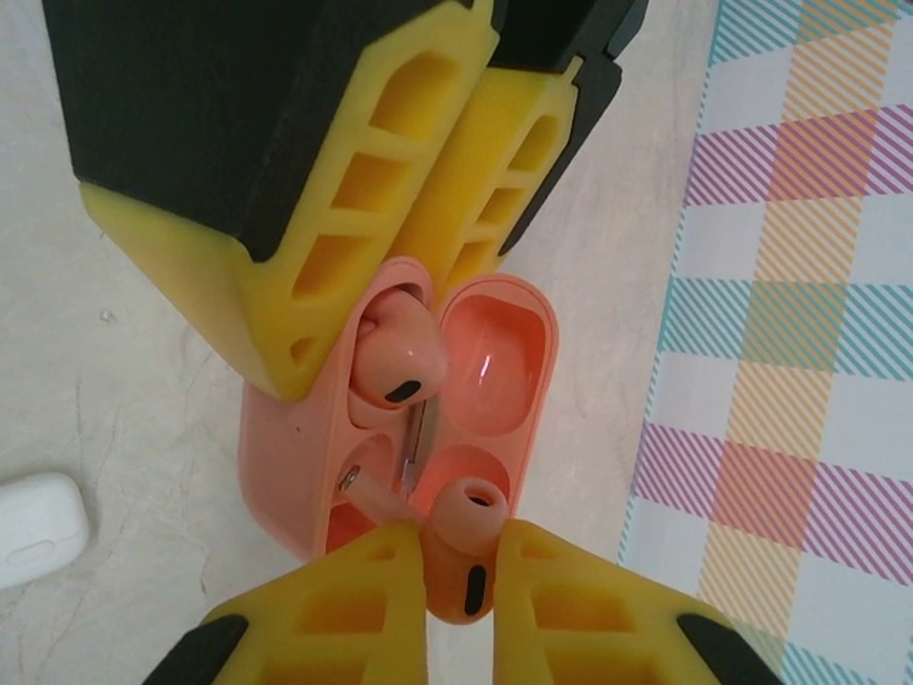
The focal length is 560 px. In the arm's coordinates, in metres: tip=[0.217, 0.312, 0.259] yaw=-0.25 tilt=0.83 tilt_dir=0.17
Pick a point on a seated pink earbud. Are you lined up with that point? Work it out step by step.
Seated pink earbud: at (401, 363)
Where the gripper would land if it went straight down: (93, 368)
Offset right in the picture ~ -0.008 m, ignoring height (the point only appears right of the landing spot because of the viewpoint)
Offset up in the picture ~ 0.033 m
Picture right, in the arm's axes = (cos(yaw), sin(yaw)) = (cos(-0.25), sin(-0.25)) = (0.969, -0.247)
Picture up, in the arm's axes = (-sin(yaw), cos(yaw)) = (0.247, 0.969)
Move = offset right * picture right + offset up * picture up = -0.008 * (0.969, -0.247) + 0.033 * (0.247, 0.969) = (0.000, 0.034) m
New position = tip + move = (0.217, 0.312) + (0.000, 0.034) = (0.217, 0.346) m
Distance to move = sqrt(0.000**2 + 0.034**2) = 0.034 m
Lined up (within 0.02 m)? 0.034 >= 0.02, so no
